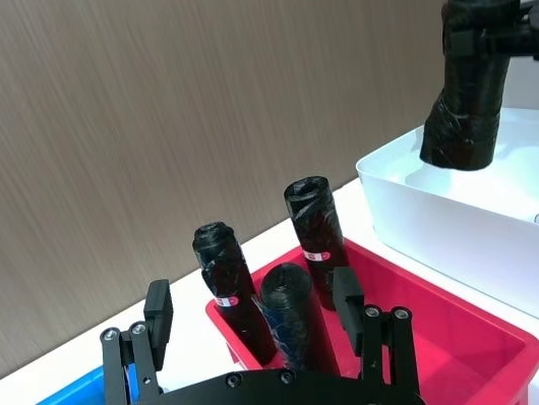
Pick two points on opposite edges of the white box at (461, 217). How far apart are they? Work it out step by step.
Real span ≈ 20.6 cm
Opposite edges: (372, 217), (533, 217)
Span in pixels = 533 − 372 = 161 px
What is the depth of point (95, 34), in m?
0.489
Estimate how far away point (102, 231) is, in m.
0.536
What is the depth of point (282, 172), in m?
0.656
